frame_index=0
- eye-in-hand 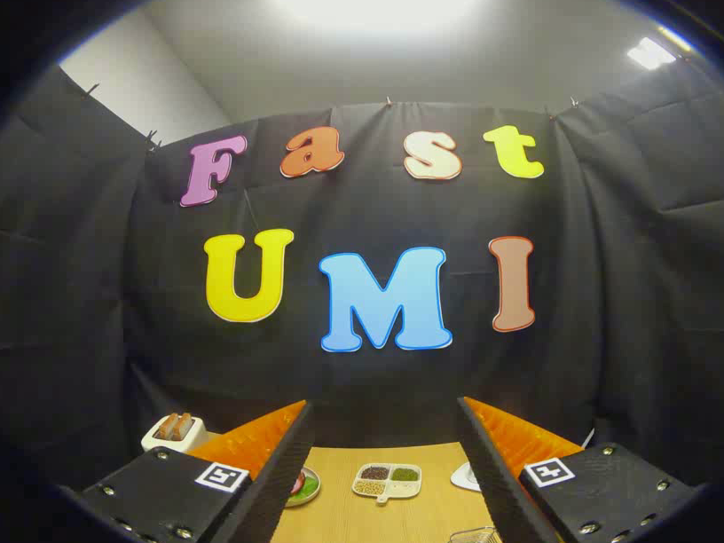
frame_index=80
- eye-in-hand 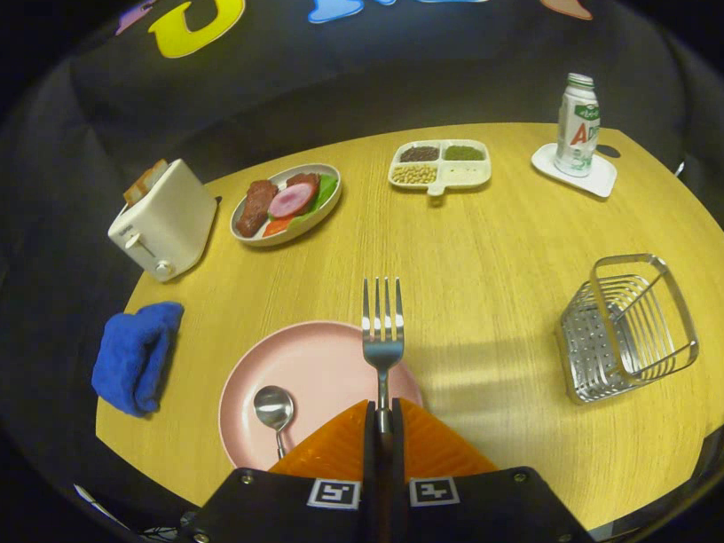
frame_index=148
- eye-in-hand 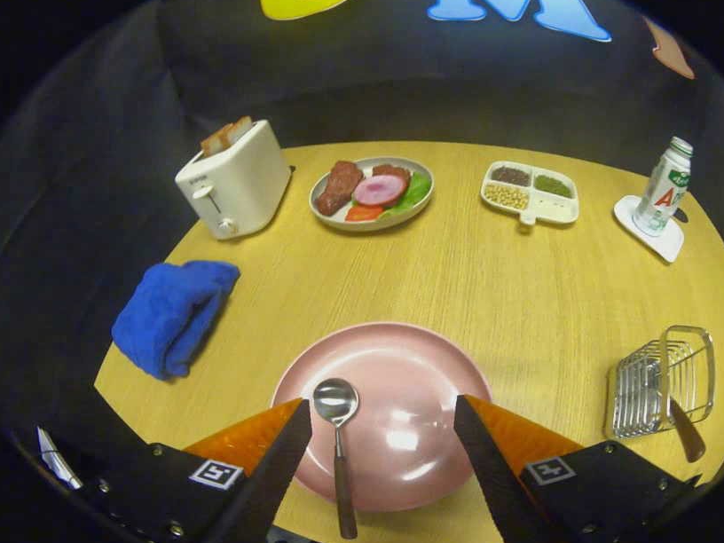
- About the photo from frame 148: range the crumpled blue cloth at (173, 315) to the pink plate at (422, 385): 291 millimetres
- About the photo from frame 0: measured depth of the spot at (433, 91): 1494 millimetres
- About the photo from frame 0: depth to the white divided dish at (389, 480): 503 millimetres
